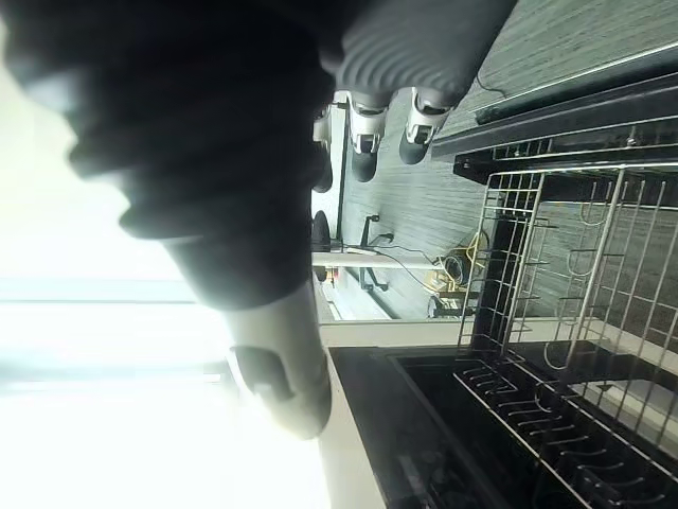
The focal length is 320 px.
the depth at the surface at column 580, row 56 (centimeters)? A rough figure will do. Answer in JSON.

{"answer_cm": 86}

So how far away from us is the surface at column 377, row 81 in this picture (centimeters)? A rough figure will do. Answer in JSON.

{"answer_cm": 8}

Estimate depth: the surface at column 321, row 347. Measure in centimeters. A rough figure will do. Answer in JSON.

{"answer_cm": 8}

Distance from camera: which is greater, the surface at column 411, row 31 or the surface at column 166, row 42? Answer in JSON.

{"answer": "surface at column 411, row 31"}

Camera-to-surface at column 269, row 316 range (centimeters)? A rough figure will do. Answer in JSON.

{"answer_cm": 6}

What's the depth of the surface at column 305, row 156 in this frame (centimeters)? A rough figure will do. Answer in JSON.

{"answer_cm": 6}

How far would I have to move to get from the surface at column 305, row 156 to the surface at column 580, row 56 in a straight line (centimeters)? A rough figure will do. Answer in JSON.

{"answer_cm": 119}

